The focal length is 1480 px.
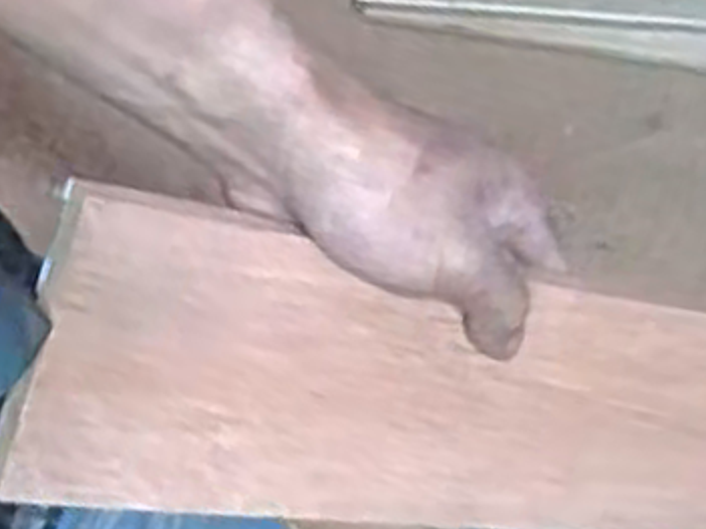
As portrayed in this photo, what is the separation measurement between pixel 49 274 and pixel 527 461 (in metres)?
0.204

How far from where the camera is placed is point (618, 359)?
1.855 ft

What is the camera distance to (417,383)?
1.725 feet

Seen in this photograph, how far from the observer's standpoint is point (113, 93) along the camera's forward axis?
0.472 meters

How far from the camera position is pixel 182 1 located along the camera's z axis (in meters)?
0.451

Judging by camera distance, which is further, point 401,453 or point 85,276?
point 401,453

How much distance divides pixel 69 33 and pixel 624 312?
0.764 feet

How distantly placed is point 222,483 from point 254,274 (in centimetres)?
7.5

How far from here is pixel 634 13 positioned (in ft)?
5.041

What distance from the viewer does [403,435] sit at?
20.87 inches

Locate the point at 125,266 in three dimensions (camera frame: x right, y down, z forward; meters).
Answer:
(-0.069, 0.001, 0.457)

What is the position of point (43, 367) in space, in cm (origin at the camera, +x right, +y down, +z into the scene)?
(-9.4, 3.1, 45.8)

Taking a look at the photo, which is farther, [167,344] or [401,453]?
[401,453]

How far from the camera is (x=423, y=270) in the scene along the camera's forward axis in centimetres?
47.8

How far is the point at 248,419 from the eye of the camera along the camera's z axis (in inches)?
19.53

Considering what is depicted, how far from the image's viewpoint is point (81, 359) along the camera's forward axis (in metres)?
0.463

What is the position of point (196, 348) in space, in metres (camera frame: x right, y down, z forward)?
(-0.050, 0.027, 0.478)

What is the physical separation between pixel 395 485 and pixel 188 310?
114 millimetres

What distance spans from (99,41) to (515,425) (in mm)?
212

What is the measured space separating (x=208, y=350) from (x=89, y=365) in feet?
0.127
